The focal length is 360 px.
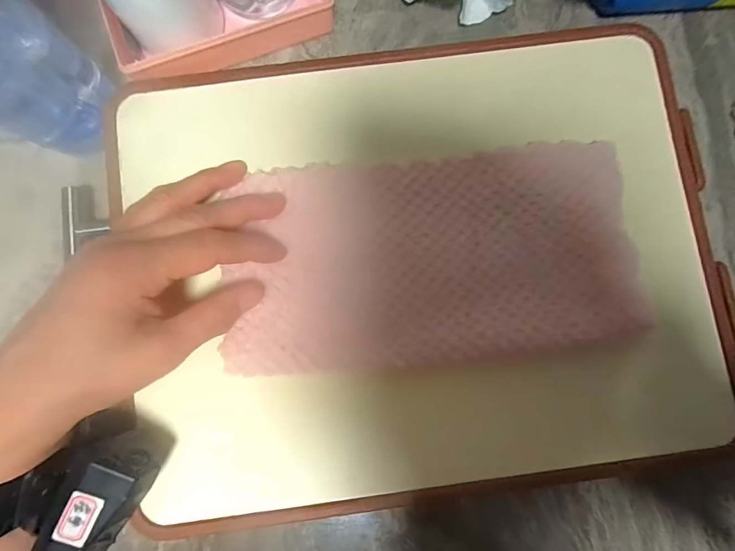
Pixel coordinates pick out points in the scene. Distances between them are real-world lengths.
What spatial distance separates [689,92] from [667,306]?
0.144 m

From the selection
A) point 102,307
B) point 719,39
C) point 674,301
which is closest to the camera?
point 102,307

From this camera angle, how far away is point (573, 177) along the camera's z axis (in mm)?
207

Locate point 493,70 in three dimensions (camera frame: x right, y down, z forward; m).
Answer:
(0.080, -0.130, 0.230)

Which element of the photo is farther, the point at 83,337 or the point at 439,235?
the point at 439,235

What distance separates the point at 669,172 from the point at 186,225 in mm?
277

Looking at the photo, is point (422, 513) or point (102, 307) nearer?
point (102, 307)

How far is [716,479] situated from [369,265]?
0.788 feet

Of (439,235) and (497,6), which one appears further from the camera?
(497,6)

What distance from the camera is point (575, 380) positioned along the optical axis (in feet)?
0.667

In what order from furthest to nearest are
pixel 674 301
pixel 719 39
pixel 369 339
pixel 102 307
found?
pixel 719 39 > pixel 674 301 > pixel 369 339 > pixel 102 307

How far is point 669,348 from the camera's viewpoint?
223 mm

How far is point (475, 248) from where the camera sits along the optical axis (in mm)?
204

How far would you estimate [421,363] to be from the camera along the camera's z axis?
0.197 metres

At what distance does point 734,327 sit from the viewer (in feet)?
0.677

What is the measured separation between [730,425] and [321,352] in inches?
9.20

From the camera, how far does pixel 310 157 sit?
0.238m

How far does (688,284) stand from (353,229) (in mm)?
203

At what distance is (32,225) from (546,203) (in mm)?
321

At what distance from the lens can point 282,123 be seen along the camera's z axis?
23.0 centimetres

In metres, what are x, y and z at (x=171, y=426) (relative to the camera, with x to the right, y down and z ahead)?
(-0.109, 0.084, 0.201)

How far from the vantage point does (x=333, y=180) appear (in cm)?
20.9

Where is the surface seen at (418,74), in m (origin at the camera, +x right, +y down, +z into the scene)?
(0.032, -0.126, 0.228)
